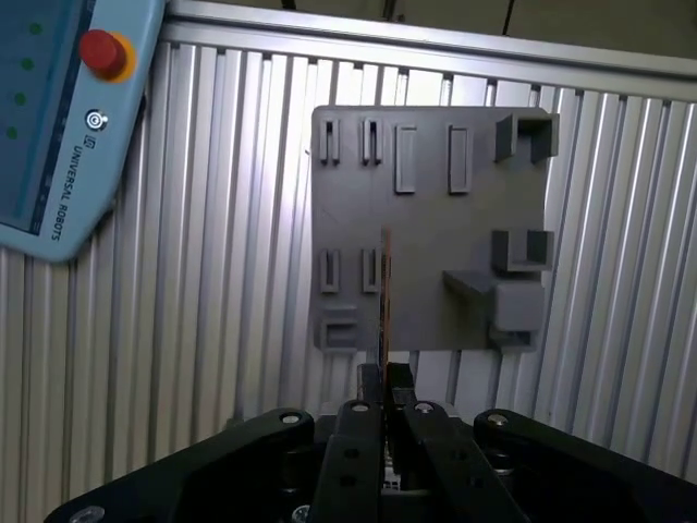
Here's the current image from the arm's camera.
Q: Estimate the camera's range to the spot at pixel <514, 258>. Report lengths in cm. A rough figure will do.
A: It's roughly 39 cm from the lens.
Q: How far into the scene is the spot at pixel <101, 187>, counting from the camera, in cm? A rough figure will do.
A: Estimated at 34 cm.
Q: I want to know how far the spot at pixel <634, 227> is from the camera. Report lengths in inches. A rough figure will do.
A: It's about 15 in away.
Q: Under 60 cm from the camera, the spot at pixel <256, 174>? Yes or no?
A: Yes
